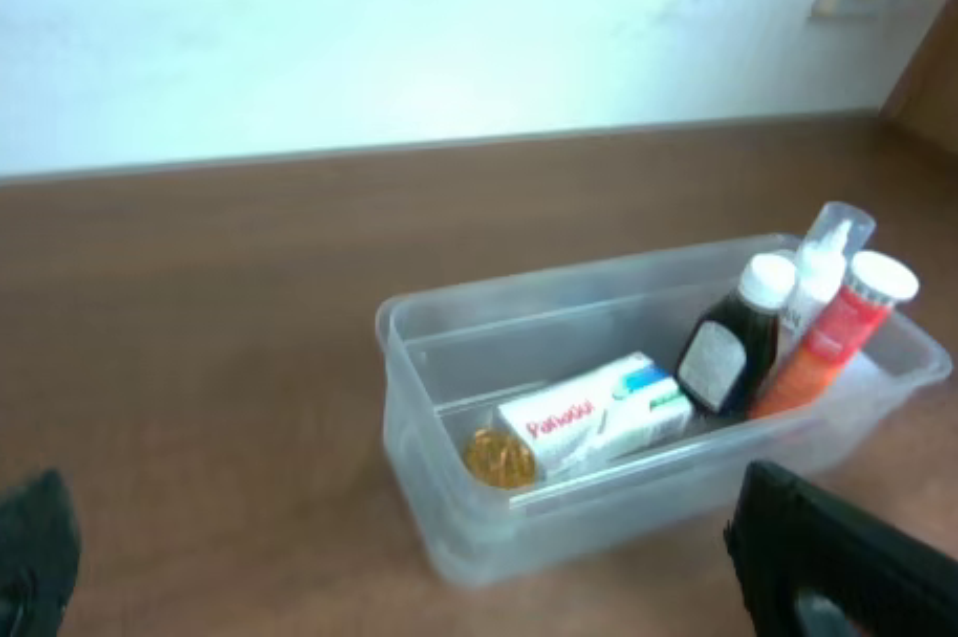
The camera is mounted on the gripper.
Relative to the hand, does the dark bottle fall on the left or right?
right
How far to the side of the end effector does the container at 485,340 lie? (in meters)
right: 0.044 m
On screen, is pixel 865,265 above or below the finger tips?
above
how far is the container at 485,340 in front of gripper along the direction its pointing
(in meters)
0.271 m
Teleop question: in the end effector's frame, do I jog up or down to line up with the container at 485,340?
down
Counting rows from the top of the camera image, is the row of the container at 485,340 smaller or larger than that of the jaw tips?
smaller
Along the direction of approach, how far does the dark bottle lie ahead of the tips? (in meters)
0.301 m
